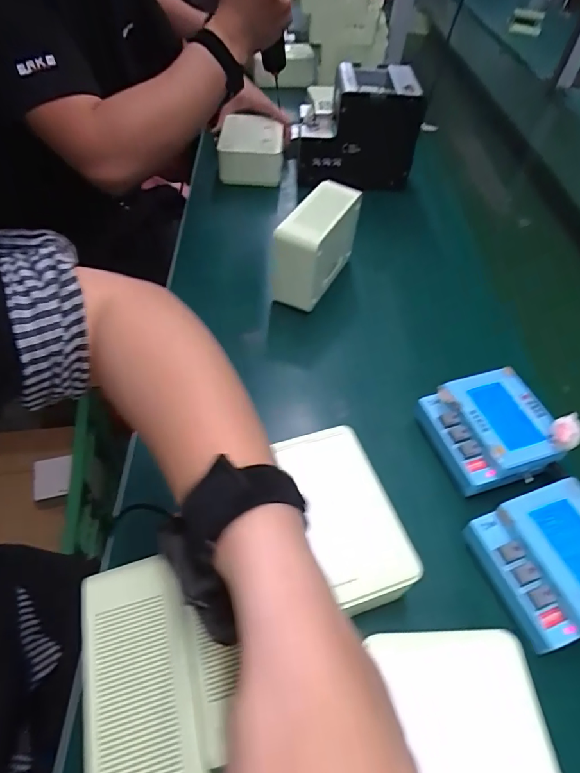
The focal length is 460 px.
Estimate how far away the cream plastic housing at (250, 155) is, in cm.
80.9
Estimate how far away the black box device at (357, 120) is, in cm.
77.0
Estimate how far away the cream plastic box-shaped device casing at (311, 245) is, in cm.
57.9
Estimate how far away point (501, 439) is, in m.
0.420
